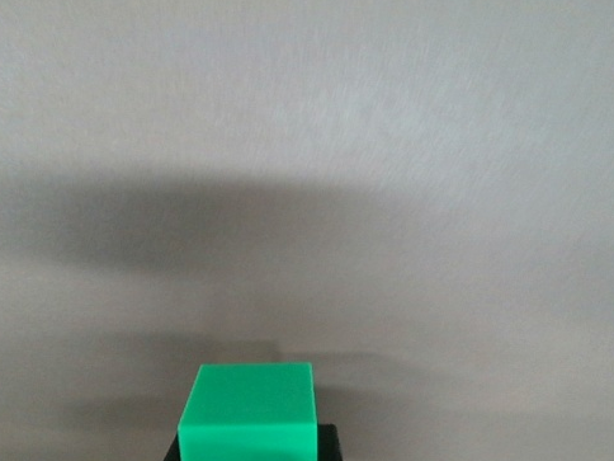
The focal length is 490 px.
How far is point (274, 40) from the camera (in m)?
0.154
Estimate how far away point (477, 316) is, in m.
0.171
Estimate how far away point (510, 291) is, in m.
0.169
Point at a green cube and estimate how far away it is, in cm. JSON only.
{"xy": [249, 423], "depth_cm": 12.1}
